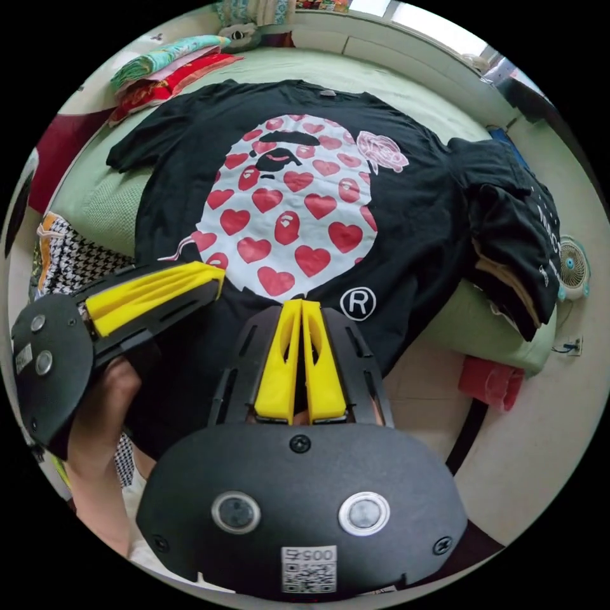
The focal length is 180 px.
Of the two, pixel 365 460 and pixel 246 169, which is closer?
pixel 365 460

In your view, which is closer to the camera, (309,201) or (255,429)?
(255,429)

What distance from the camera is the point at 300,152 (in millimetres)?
217

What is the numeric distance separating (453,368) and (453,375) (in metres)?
0.042

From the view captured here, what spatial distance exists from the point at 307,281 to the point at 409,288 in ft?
0.439

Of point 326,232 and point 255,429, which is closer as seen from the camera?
point 255,429

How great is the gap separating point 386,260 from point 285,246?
12.4 cm

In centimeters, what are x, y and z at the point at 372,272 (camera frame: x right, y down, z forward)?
(7.7, -4.2, 19.8)

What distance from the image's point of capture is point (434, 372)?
732 millimetres

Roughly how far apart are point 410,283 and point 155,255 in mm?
351

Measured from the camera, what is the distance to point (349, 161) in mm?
223

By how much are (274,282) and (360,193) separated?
172 mm

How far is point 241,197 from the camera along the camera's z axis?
205 mm

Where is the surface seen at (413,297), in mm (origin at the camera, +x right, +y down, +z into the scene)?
(140, -15, 210)

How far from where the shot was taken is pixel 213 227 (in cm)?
20.1

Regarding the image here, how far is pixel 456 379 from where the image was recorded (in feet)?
2.456

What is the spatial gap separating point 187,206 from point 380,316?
306mm

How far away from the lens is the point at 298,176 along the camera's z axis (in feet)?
0.688

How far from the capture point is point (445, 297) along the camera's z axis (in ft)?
0.717

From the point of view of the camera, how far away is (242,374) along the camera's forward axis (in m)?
0.070

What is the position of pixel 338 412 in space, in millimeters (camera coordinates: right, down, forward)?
(12, 39, 60)
